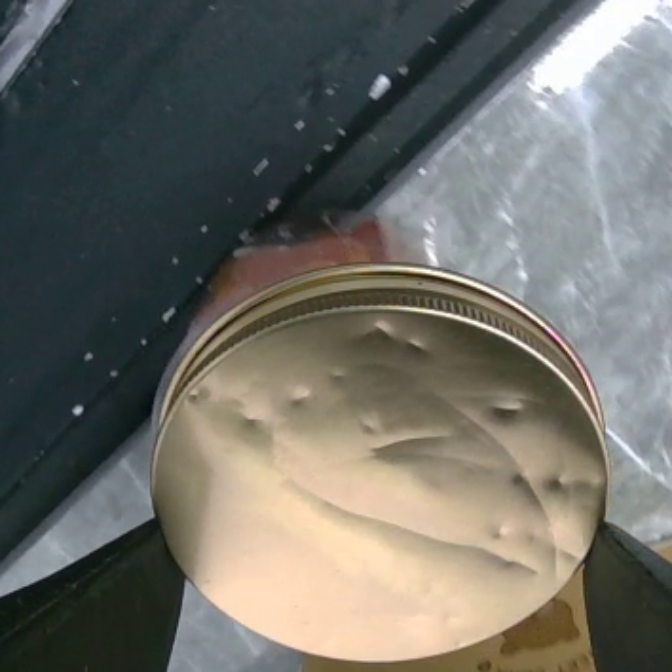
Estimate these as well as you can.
The width across the gold tin at (382,458) works out to 76 millimetres.
Looking through the camera, the gold tin at (382,458) is about 125 millimetres away.
